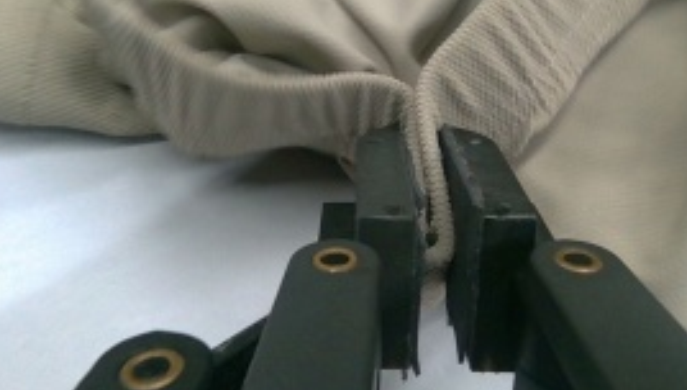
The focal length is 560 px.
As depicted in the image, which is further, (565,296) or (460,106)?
(460,106)

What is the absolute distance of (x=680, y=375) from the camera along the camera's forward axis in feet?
0.172

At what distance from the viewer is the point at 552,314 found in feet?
0.211

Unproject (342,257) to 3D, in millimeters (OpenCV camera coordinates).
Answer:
(0, 8, 76)

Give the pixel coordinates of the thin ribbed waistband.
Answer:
(437, 116)

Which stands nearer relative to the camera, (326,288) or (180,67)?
(326,288)

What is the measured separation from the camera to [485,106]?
0.384 ft

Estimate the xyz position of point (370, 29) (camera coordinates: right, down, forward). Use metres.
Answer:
(0.007, -0.042, 0.139)

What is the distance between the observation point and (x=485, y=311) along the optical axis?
0.263ft

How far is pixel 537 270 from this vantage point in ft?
0.228

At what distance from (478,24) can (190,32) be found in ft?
0.222

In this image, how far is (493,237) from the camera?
77 millimetres

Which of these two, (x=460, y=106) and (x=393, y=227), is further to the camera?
(x=460, y=106)

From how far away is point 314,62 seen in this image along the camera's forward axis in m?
0.131

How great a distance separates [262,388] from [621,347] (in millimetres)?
37

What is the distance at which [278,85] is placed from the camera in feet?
0.376

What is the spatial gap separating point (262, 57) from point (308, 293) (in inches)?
3.17
